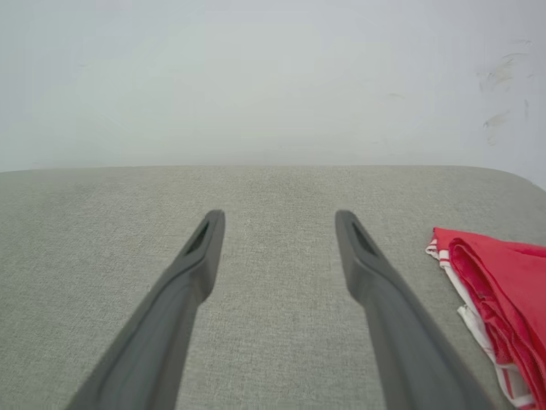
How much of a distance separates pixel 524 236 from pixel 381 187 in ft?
0.544

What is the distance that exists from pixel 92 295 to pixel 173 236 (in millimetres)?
96

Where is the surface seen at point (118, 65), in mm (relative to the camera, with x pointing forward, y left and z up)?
(586, 332, 299)

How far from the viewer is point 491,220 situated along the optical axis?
0.315 metres

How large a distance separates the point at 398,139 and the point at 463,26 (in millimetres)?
223

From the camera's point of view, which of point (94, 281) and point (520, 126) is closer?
point (94, 281)

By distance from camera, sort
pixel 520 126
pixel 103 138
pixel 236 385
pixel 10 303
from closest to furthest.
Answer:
pixel 236 385 < pixel 10 303 < pixel 520 126 < pixel 103 138

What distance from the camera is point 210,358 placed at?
0.677 feet

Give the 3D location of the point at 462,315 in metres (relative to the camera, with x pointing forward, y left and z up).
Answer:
(0.214, -0.149, -0.087)

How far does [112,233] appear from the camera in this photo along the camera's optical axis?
0.329m

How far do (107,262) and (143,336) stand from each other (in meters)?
0.272

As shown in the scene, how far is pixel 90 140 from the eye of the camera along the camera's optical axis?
2.282 feet

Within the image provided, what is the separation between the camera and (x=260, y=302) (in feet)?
0.791

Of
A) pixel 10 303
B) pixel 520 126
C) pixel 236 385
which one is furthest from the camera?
pixel 520 126

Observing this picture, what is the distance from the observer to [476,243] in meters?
0.239

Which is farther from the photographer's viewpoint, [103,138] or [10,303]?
[103,138]

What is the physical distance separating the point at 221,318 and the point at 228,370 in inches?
1.62

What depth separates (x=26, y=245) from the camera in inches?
12.68

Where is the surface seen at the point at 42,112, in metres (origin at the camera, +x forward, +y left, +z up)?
(0.675, 0.576, 0.231)

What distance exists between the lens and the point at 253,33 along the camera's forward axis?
51.9 centimetres

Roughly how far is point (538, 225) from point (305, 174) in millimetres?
296

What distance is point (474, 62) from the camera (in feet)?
1.618

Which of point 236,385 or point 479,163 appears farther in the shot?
point 479,163
